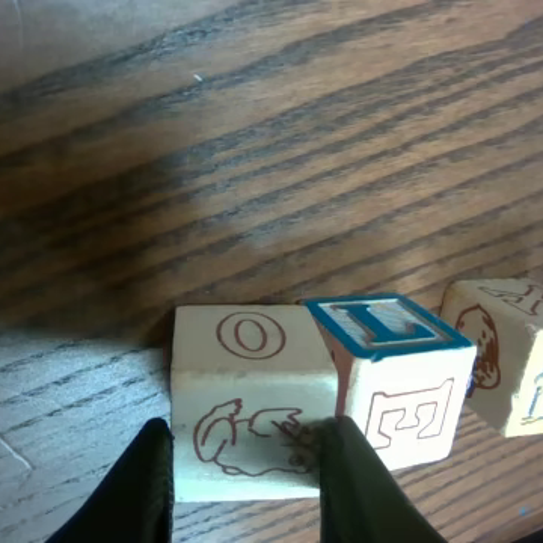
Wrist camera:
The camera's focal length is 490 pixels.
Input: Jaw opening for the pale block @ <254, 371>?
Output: Best guess: 2.9 centimeters.
